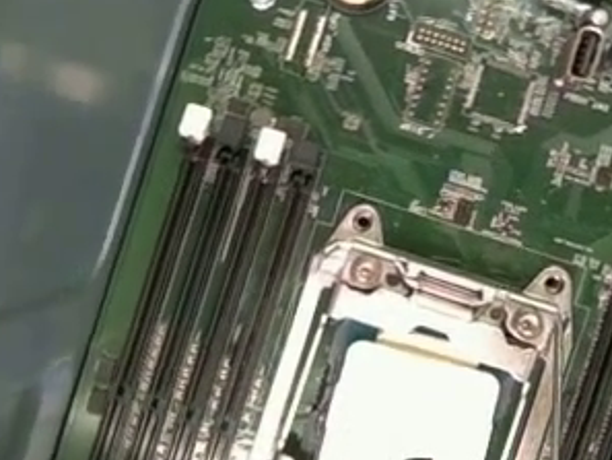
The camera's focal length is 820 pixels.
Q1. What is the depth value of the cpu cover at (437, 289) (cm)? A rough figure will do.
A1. From where the picture was taken, the cpu cover at (437, 289) is about 22cm away.

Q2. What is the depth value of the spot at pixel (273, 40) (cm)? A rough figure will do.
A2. From where the picture was taken, the spot at pixel (273, 40) is about 23cm away.

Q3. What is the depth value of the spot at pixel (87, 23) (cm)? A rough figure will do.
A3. From where the picture was taken, the spot at pixel (87, 23) is about 17cm away.

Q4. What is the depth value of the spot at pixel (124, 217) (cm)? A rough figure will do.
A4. From where the picture was taken, the spot at pixel (124, 217) is about 23cm away.

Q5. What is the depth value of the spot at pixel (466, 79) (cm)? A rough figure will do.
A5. From where the picture was taken, the spot at pixel (466, 79) is about 22cm away.

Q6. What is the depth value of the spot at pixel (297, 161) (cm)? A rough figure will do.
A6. From where the picture was taken, the spot at pixel (297, 161) is about 21cm away.

